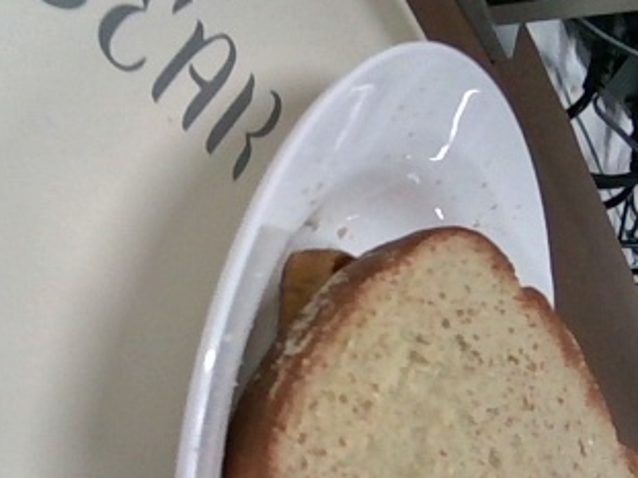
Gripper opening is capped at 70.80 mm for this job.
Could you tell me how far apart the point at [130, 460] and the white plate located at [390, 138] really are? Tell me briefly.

Roughly 10.7 cm in a straight line.

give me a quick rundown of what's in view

A slice of bread with a browned crust sits in a glossy white oval dish, with a small orange-brown piece of something poking out beside it. The dish is next to a cream surface with dark grey lettering. There's a brown surface on the right and dark cables in the top right corner.

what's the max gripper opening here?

The gripper opening is capped at 70.80 mm.

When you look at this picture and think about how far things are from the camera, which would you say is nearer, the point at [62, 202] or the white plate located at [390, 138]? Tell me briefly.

Closer: the point at [62, 202]

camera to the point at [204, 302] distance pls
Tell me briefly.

Roughly 19.7 cm.

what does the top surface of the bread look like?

It's pale tan with lots of small brown specks scattered across it.

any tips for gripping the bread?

Use a light grip so the soft slice doesn't get squashed or torn, and watch for anything underneath it coming loose.

